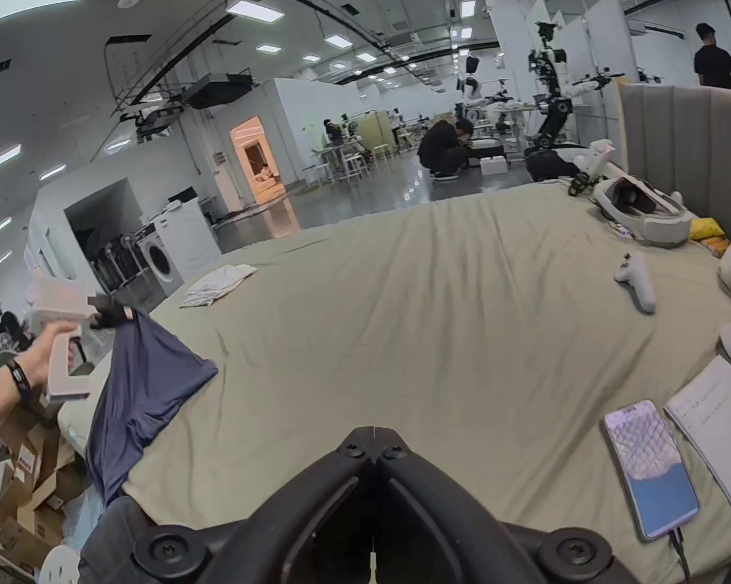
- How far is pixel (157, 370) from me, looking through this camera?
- 47.2 cm
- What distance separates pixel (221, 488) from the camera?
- 30.0 cm
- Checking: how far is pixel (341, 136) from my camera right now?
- 626.1 cm
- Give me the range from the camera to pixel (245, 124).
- 642.3 cm
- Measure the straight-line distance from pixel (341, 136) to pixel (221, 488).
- 711.6 cm
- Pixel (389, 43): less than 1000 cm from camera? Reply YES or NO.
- YES
